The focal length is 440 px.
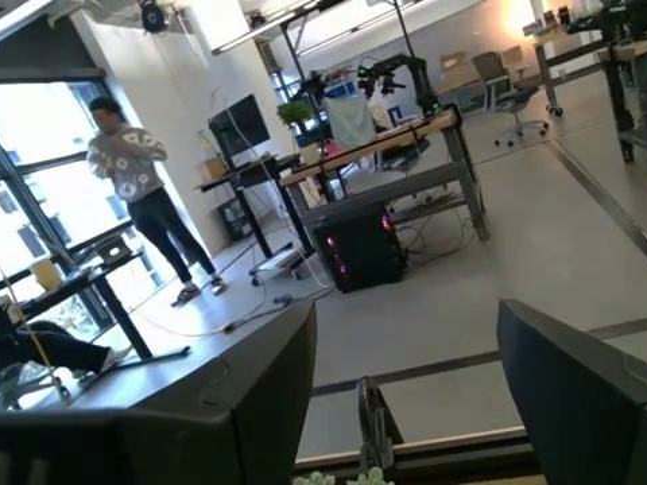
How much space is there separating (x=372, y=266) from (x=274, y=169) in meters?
1.144

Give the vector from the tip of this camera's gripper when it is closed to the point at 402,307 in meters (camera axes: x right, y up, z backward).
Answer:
(0.407, -0.332, -2.226)

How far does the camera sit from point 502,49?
4542 mm

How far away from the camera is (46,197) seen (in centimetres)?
415.9

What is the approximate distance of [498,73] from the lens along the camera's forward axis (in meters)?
4.610

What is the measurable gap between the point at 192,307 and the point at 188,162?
208.1cm

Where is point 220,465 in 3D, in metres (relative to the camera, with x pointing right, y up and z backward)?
(-0.012, -0.027, -0.055)

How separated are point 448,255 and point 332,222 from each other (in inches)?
30.07

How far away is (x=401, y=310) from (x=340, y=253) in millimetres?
668

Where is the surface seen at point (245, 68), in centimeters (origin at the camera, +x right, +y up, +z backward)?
(-89.4, 204.8, -526.1)

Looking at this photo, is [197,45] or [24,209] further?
[197,45]

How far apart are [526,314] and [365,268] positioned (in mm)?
2753

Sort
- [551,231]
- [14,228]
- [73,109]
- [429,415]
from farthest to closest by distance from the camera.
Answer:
[73,109]
[14,228]
[551,231]
[429,415]

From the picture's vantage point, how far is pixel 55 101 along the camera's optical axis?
452.0cm

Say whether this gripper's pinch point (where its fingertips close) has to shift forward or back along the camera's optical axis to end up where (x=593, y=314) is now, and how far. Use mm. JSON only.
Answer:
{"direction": "forward", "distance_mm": 1537}

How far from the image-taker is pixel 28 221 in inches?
155.66

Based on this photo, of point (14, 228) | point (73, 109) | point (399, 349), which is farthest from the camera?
point (73, 109)

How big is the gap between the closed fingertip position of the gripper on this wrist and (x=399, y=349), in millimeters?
1964

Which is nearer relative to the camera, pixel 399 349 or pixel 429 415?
pixel 429 415

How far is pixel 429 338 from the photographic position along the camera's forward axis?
1.970 meters

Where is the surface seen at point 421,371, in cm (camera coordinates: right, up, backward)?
(40.7, -53.3, -178.4)

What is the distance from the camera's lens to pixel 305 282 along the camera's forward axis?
329.5 cm

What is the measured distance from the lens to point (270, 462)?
73 millimetres

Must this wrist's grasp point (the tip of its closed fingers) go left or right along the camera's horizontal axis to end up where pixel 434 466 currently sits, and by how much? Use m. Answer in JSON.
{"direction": "right", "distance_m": 0.076}

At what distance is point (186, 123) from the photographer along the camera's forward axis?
5302 mm

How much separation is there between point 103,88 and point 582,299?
5049 millimetres
